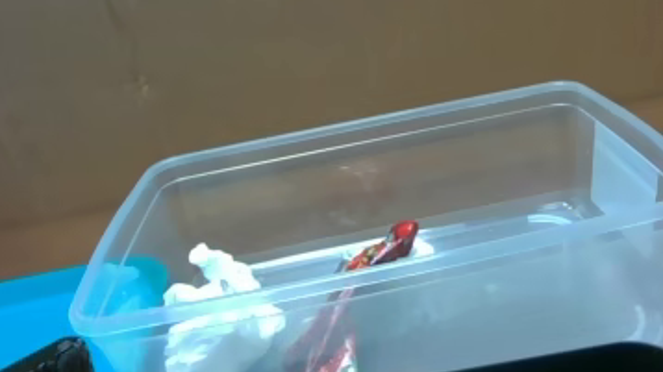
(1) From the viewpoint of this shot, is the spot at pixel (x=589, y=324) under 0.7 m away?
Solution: yes
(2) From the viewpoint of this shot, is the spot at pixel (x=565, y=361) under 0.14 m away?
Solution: no
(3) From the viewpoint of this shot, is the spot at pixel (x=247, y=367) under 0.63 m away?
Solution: yes
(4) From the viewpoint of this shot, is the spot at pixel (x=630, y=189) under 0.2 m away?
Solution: no
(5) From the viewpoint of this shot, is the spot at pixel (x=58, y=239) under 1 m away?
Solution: yes
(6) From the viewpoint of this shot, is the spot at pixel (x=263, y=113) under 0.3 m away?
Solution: no
